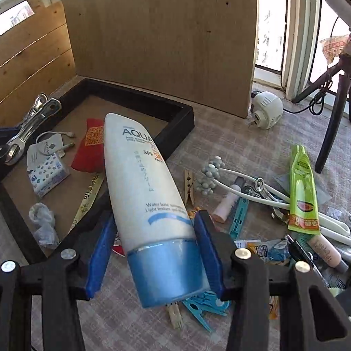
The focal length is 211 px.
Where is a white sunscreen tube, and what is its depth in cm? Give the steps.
Pixel: (141, 177)
Edges: (113, 216), (180, 198)
Apparent size = √((180 - 113)² + (216 - 198)²) = 69 px
Actual size ≈ 3.8 cm
Depth = focal length × actual size / apparent size = 211 × 3.8 / 69 = 11.6 cm
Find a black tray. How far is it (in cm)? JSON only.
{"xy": [182, 117], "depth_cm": 33.1}
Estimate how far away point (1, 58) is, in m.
0.449
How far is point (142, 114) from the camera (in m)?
0.427
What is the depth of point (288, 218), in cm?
20.2
